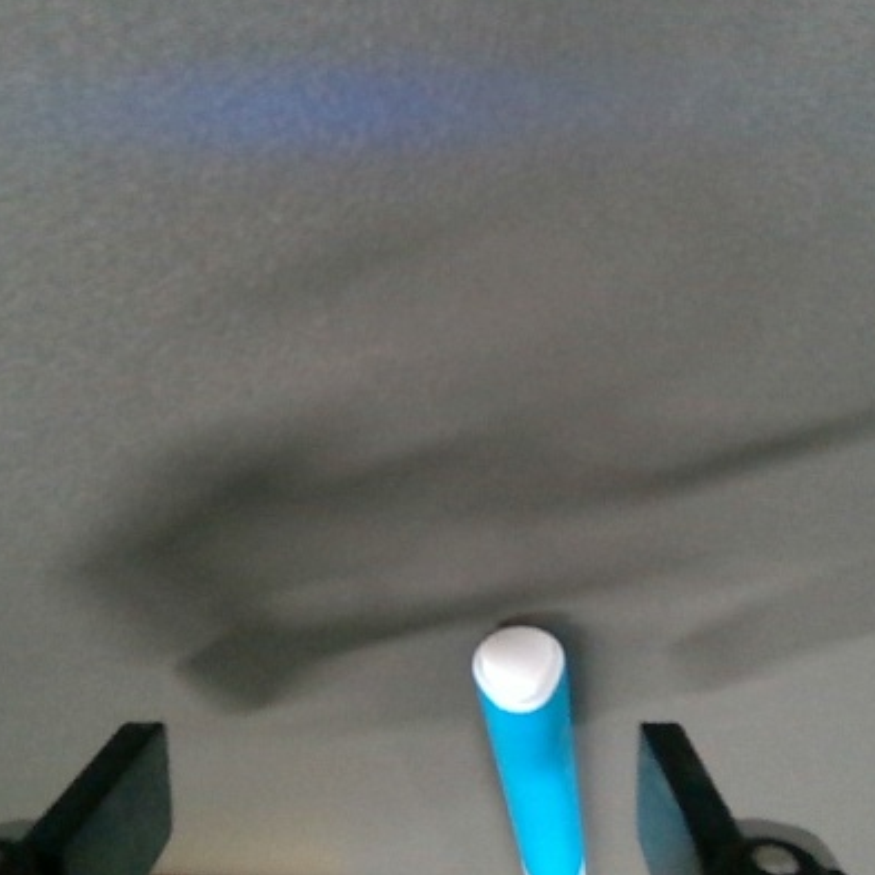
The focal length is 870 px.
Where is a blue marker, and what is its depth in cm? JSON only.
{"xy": [522, 680], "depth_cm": 14.0}
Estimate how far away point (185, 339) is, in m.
0.099
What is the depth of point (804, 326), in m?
0.103
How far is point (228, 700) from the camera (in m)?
0.157
